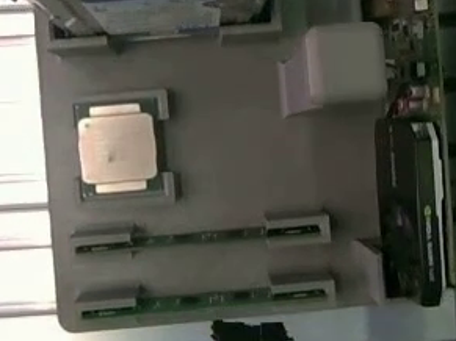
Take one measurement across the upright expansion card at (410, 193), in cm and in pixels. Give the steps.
Actual size: about 9.0 cm
Opposite edges: (406, 118), (416, 300)
Apparent size = sqrt((416 - 406)^2 + (300 - 118)^2) = 182 px
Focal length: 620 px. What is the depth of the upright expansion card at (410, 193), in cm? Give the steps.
Distance from the camera = focal length * actual size / apparent size = 620 * 9.0 / 182 = 30.7 cm
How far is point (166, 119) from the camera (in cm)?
36.1
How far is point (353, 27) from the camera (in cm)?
22.9
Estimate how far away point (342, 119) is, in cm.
36.5
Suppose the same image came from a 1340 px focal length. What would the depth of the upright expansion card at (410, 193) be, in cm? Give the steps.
Distance from the camera = focal length * actual size / apparent size = 1340 * 9.0 / 182 = 66.3 cm
